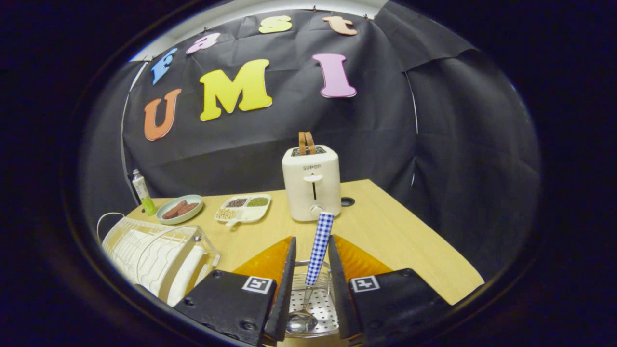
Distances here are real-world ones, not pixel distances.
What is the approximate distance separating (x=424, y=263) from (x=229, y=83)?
917mm

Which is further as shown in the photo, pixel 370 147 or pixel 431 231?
pixel 370 147

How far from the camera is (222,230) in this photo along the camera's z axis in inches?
13.09

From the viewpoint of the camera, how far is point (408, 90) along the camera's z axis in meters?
0.566

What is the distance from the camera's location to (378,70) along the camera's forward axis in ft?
1.745

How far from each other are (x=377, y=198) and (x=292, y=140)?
1.343ft

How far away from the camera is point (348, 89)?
56.1 cm

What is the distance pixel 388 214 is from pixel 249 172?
1.826ft

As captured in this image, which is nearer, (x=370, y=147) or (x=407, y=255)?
(x=407, y=255)

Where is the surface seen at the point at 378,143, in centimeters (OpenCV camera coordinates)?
(30.3, -18.0, 65.6)

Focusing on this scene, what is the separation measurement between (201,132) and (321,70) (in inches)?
24.55

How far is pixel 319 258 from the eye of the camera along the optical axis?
112 mm

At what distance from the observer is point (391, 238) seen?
25.7 cm

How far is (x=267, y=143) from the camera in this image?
605 millimetres

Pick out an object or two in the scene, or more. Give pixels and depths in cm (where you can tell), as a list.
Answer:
- perforated metal basket [324,308]
- checked-handled spoon [318,248]: 11.5 cm

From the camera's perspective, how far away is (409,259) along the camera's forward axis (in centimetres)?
18.9

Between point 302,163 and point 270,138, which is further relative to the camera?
point 270,138

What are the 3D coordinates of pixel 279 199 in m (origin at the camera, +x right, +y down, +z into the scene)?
(-0.112, 0.086, 0.513)
